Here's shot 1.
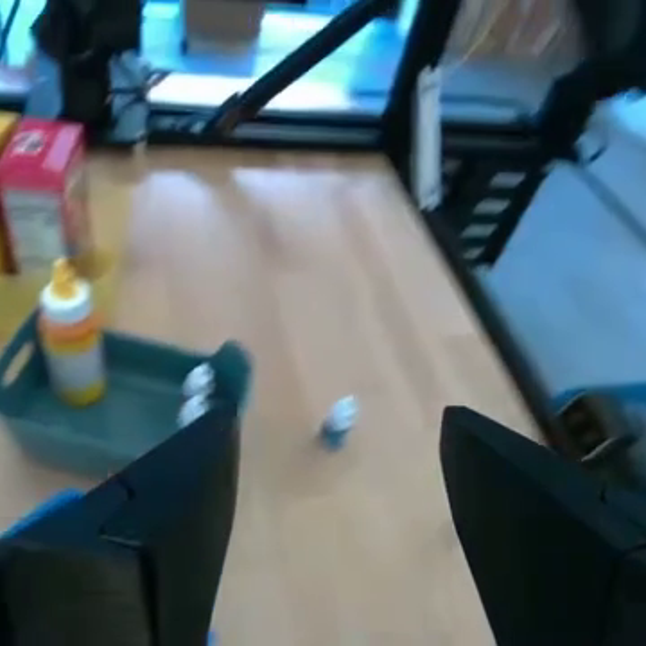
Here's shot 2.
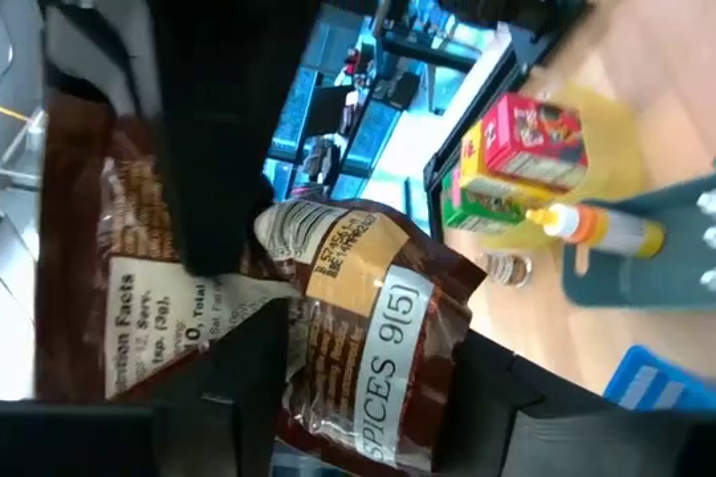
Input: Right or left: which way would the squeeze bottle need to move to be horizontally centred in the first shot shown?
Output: right
